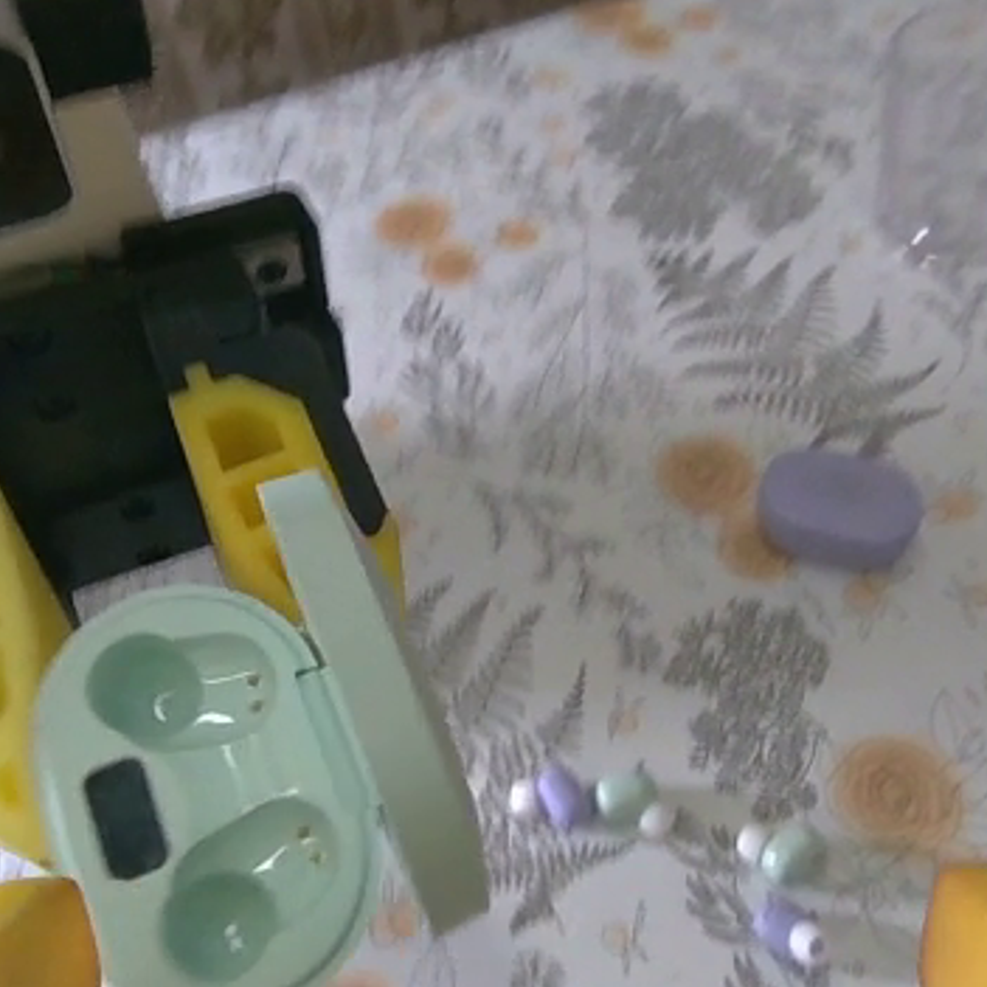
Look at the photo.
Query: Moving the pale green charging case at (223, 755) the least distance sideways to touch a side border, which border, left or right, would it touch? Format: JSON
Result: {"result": "left"}
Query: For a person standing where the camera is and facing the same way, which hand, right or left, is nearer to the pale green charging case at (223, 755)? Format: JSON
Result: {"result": "left"}
